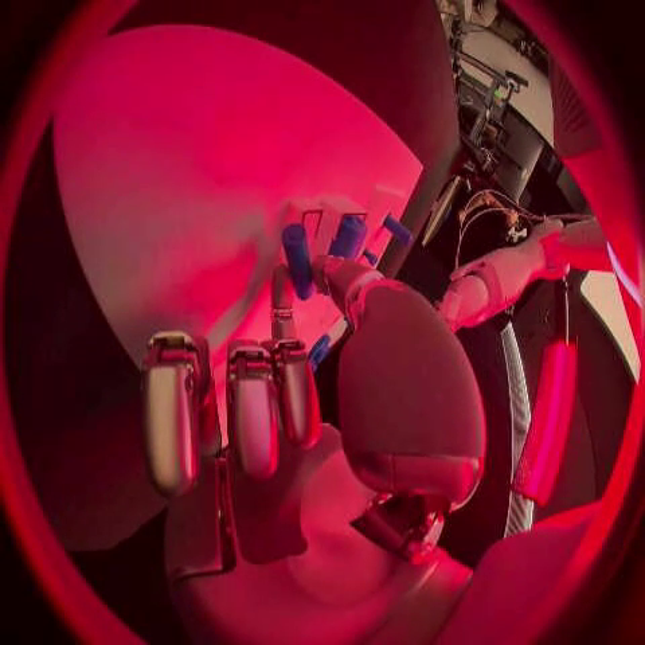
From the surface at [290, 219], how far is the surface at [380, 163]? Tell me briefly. The estimated distance from the surface at [380, 163] to the surface at [290, 219] is 11.5cm.
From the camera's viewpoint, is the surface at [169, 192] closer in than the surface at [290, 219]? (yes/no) Yes.
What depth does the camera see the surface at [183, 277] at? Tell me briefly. Looking through the camera, the surface at [183, 277] is about 7.9cm away.
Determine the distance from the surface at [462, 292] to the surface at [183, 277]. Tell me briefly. The real-world distance between the surface at [462, 292] and the surface at [183, 277] is approximately 45.3cm.
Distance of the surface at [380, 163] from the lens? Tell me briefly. The surface at [380, 163] sits 14.7cm from the camera.
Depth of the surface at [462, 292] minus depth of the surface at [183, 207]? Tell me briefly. Subtracting the depth of the surface at [183, 207] from that of the surface at [462, 292] gives 25.3cm.
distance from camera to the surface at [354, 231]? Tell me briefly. Measured from the camera, the surface at [354, 231] is 12.8cm away.
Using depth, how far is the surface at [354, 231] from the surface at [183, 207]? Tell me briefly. As the crow flies, the surface at [354, 231] to the surface at [183, 207] is 11.1cm.
